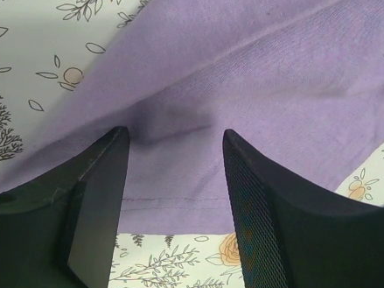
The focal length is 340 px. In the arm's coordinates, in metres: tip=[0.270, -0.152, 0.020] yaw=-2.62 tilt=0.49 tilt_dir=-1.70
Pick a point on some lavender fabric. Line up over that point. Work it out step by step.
Lavender fabric: pixel (296, 29)
Spot straight below the gripper: (170, 129)
Gap right in the image ≈ 0.052 m
Gap up in the image ≈ 0.044 m
Image right, in the arm's axes = (cos(yaw), sin(yaw)) = (cos(-2.62), sin(-2.62)) = (-0.867, -0.498)
Image up, in the arm's axes = (-sin(yaw), cos(yaw)) = (0.498, -0.867)
Move = gap right · image right + gap up · image up = 0.052 · (-0.867, -0.498) + 0.044 · (0.498, -0.867) = (-0.023, -0.064) m
Target = tip + move = (0.270, -0.152) + (-0.023, -0.064) = (0.247, -0.216) m
Distance to move = √((-0.023)² + (-0.064)²) = 0.068 m
Already lined up (within 0.02 m)? 0.068 ≥ 0.02, so no
